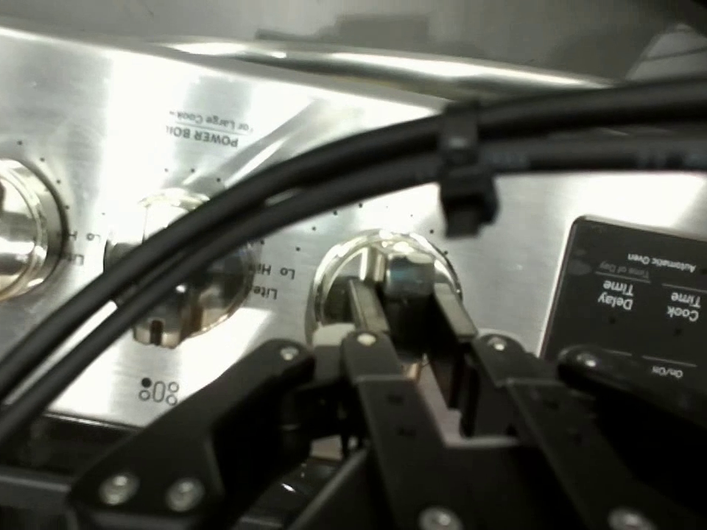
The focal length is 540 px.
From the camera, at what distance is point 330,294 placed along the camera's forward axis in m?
0.180

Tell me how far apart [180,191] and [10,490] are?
4.69 inches

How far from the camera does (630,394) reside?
4.57 inches

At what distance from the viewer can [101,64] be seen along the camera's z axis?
0.177 metres

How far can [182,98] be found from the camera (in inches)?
7.14

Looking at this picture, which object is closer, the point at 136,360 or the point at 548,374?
the point at 548,374

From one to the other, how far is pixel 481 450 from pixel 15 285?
6.13 inches

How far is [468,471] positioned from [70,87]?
0.174 m

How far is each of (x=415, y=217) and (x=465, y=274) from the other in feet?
0.092

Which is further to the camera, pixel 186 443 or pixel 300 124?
pixel 300 124

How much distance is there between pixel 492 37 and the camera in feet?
3.167

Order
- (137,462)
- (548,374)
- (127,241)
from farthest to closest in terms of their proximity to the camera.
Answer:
(127,241)
(548,374)
(137,462)

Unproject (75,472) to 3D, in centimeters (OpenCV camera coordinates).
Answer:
(-9.8, 7.4, 18.3)

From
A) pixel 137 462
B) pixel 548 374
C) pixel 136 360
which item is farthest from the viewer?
pixel 136 360

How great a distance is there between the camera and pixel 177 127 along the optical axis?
0.602 ft

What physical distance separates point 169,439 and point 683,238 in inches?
7.55

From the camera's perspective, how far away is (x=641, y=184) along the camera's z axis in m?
0.200

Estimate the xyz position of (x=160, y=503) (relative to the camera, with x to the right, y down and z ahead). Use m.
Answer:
(-0.029, 0.036, 0.079)

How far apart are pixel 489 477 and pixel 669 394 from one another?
1.97 inches

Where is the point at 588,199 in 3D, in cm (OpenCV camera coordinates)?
(8.3, -2.3, 20.0)

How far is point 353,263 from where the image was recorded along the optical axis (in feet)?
0.586

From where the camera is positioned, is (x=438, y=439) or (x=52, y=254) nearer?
(x=438, y=439)

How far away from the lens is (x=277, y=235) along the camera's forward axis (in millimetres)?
193
